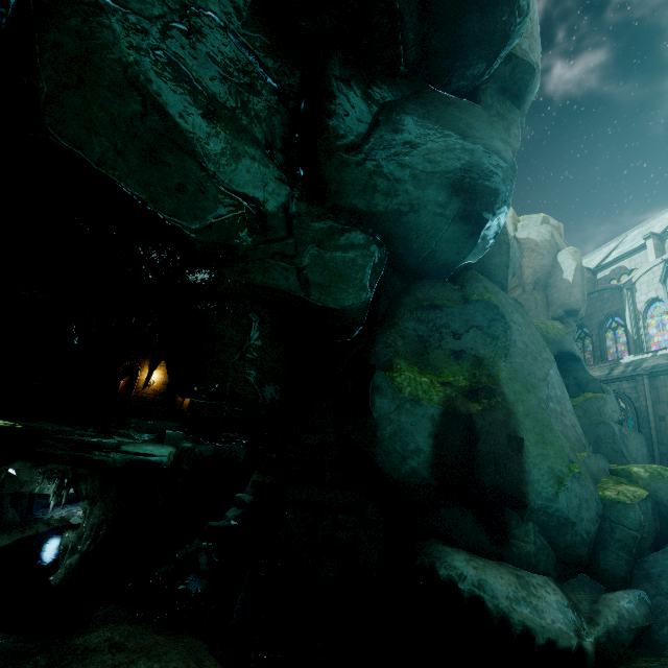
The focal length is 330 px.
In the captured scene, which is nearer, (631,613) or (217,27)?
(631,613)

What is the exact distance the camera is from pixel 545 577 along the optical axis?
4.59m

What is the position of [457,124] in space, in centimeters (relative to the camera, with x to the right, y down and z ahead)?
(246, -416, 663)

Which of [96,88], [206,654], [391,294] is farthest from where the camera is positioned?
[391,294]

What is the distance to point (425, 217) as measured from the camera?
6.53 meters

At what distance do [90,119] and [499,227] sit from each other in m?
7.18

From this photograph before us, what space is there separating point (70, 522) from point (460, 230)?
33.8m

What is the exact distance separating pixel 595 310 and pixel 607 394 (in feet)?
80.0

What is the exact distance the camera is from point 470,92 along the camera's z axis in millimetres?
8156

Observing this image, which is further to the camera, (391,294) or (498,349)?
(391,294)

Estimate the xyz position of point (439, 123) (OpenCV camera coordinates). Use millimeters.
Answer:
(2086, -4142, 6578)

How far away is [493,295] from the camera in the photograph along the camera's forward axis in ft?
25.2

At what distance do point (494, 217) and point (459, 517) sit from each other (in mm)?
5421

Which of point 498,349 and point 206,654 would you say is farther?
point 498,349

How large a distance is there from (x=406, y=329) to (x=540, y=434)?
308 cm

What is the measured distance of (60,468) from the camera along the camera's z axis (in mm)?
17734

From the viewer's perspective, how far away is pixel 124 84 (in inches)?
172

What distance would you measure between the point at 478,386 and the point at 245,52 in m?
6.97

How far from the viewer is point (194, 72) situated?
196 inches

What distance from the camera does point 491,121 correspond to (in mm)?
6934

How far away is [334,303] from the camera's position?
6.62 m

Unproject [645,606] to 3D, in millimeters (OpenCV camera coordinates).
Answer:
(4260, 3732, 4566)

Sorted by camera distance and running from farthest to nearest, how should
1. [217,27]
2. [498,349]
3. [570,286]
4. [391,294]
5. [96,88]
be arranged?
[570,286] → [391,294] → [498,349] → [217,27] → [96,88]
